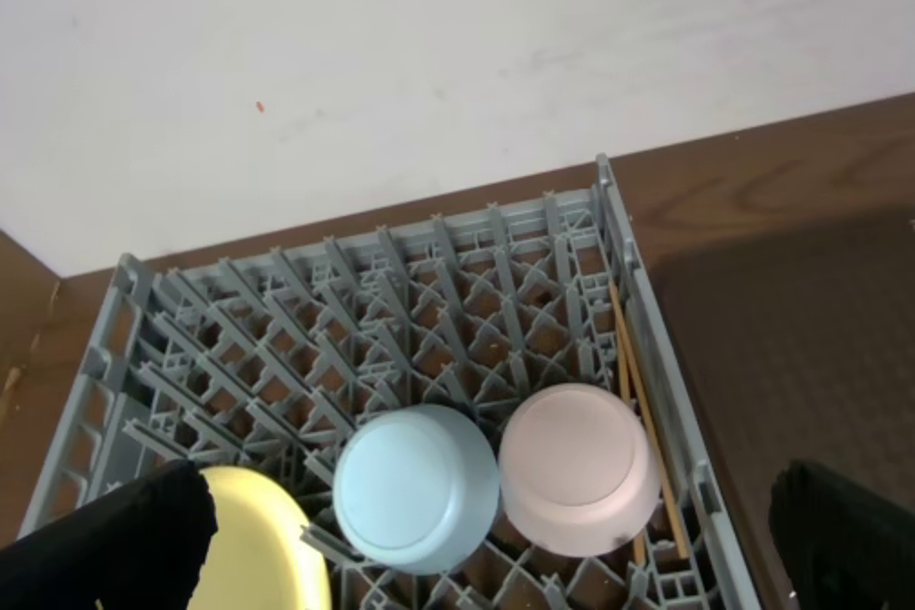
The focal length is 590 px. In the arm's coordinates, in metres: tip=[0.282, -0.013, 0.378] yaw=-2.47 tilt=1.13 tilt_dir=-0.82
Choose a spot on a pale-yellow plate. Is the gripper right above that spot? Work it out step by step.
Pale-yellow plate: at (264, 572)
Where the gripper would land: below the picture
Gap right in the picture ≈ -0.204 m
Gap up in the picture ≈ 0.059 m
Picture right, in the arm's axes = (cos(yaw), sin(yaw)) = (cos(-2.47), sin(-2.47)) = (-0.783, -0.622)
Picture up, in the arm's axes = (-sin(yaw), cos(yaw)) = (0.622, -0.783)
Move = gap right × picture right + gap up × picture up = -0.204 × (-0.783, -0.622) + 0.059 × (0.622, -0.783) = (0.196, 0.081) m
New position = tip + move = (0.282, -0.013) + (0.196, 0.081) = (0.478, 0.068) m
Distance to move = √(0.196² + 0.081²) = 0.212 m
Lined up (within 0.02 m)? 0.212 ≥ 0.02, so no
